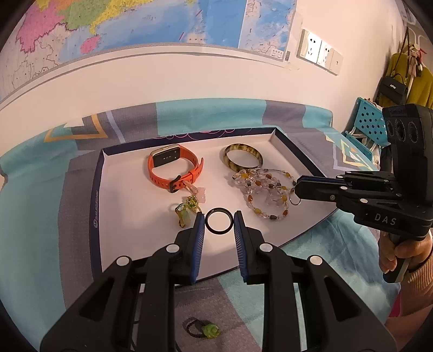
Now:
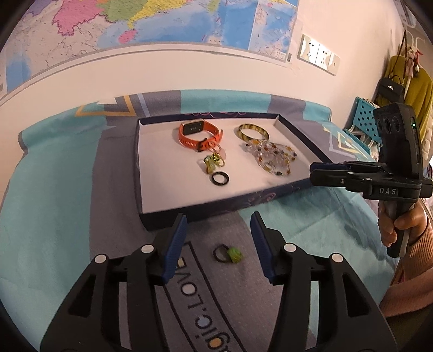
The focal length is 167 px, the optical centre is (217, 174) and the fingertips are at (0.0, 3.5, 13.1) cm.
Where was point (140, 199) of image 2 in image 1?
[99, 261]
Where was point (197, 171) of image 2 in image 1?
[168, 223]
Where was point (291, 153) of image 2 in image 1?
[289, 181]
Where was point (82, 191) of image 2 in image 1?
[50, 241]
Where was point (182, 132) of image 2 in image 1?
[152, 165]
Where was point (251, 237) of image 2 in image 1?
[231, 307]
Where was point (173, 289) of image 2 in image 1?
out of view
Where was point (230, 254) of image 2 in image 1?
[205, 333]
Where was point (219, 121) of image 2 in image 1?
[200, 143]
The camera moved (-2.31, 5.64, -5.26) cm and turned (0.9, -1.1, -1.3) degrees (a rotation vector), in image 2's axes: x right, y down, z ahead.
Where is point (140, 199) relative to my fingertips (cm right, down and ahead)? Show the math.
In image 1: (99, 261)
Lens distortion: too large to triangulate
Depth by eye ≈ 14.6 cm
Right of the camera ≈ -7.4 cm
Down from the camera ≈ 2.4 cm
Offset = (right, down, depth) - fingertips = (-7.4, 2.4, 14.6) - (0.0, 3.5, 13.1) = (-7.4, -1.1, 1.5) cm
Would the fingertips close on that exact spot? no
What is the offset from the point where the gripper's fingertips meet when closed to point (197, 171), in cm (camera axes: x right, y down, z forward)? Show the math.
In image 1: (168, 223)
Lens distortion: small
With the camera's turn undone = (168, 223) rotated by (-0.9, 1.1, 1.3) degrees = (170, 224)
Shift in y = 224 - 171 = 53 px
Pixels from centre = 224 - 174 = 50 px
Depth = (focal length · move down - pixels from centre · move ahead) / shift = (167 · 5.64 - 50 · (-5.26)) / 53 = (941.88 - (-263)) / 53 = 1204.88 / 53 = 22.7 cm
Right of the camera = (x - centre x) · depth / focal length = (197 - 217) · 22.7 / 167 = -2.7 cm
Down from the camera = (y - centre y) · depth / focal length = (171 - 174) · 22.7 / 167 = -0.4 cm
Offset = (right, down, depth) - fingertips = (-2.7, -0.4, 22.7) - (0.0, 3.5, 13.1) = (-2.7, -3.9, 9.6) cm
Would the fingertips close on that exact spot? no
